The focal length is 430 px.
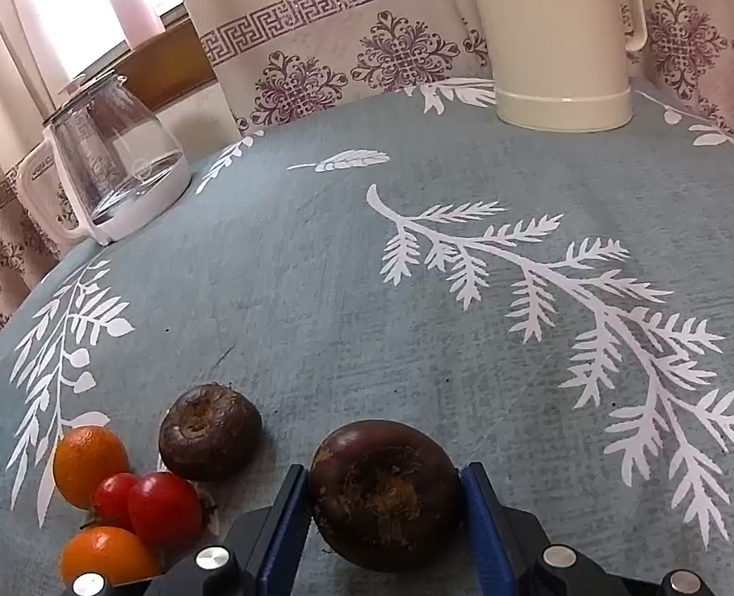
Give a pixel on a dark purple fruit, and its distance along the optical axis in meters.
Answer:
(386, 495), 0.101 meters

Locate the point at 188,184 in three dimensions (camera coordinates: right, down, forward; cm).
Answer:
(-22.4, -14.9, 50.5)

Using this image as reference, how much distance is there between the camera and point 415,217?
25.1 cm

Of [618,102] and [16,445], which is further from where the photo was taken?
[618,102]

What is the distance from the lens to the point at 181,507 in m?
0.131

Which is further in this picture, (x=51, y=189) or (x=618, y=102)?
(x=51, y=189)

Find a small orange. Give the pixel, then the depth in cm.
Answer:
(108, 554), 10.9 cm

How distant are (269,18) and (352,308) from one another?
0.504 m

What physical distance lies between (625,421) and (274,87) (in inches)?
22.93

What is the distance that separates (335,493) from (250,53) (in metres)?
0.580

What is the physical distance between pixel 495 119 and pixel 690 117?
0.592 feet

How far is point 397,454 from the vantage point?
0.107 meters

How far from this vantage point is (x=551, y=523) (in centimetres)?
10.4

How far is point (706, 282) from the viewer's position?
0.151 meters

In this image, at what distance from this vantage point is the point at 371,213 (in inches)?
10.67

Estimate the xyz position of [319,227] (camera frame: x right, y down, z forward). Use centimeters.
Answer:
(-3.1, -4.6, 27.9)

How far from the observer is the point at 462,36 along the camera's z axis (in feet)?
1.558

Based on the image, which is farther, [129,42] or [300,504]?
[129,42]

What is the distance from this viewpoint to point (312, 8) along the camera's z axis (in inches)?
19.34
